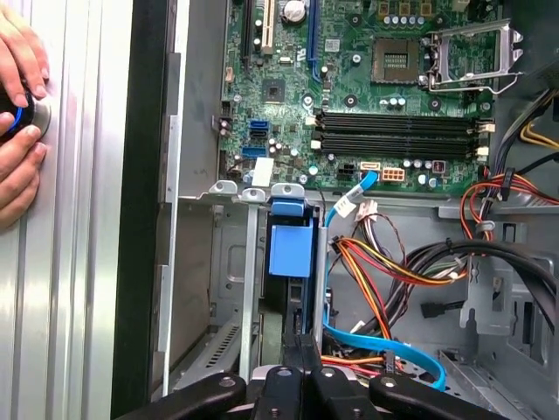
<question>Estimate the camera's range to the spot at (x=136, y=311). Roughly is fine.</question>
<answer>7 in</answer>
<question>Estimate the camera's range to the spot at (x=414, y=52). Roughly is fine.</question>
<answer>12 in</answer>
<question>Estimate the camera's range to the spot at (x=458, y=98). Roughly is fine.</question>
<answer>12 in</answer>
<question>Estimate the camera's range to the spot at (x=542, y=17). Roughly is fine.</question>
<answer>10 in</answer>
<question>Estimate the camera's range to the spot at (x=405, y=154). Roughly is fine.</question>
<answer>12 in</answer>
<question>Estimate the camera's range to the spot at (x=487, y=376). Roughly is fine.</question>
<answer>11 in</answer>
